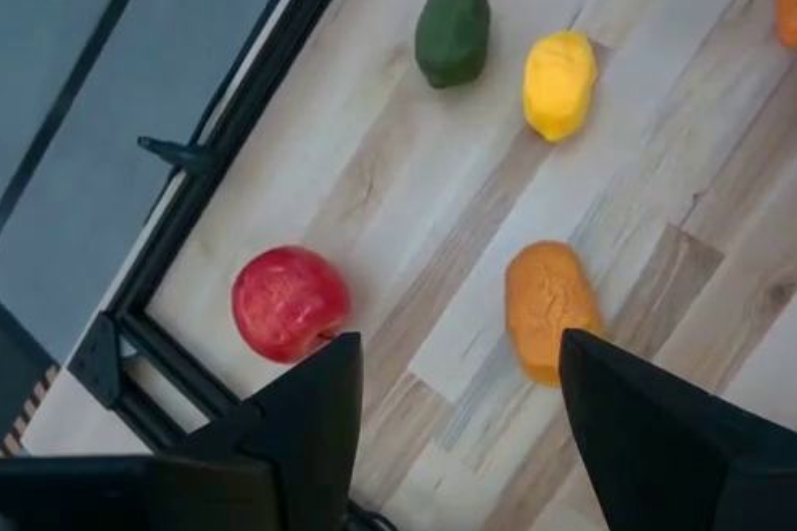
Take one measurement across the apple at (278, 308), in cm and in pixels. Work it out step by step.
Real size ≈ 7.7 cm
Edges: (242, 335), (334, 268)
Apparent size = √((334 - 242)² + (335 - 268)²) = 114 px
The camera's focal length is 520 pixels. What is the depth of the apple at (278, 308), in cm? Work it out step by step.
Distance = focal length × real size / apparent size = 520 × 7.7 / 114 = 35.1 cm
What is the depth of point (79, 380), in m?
0.455
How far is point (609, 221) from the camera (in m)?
0.353
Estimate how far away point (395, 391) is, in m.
0.388
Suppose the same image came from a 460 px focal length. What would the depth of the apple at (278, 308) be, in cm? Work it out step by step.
Distance = focal length × real size / apparent size = 460 × 7.7 / 114 = 31.1 cm
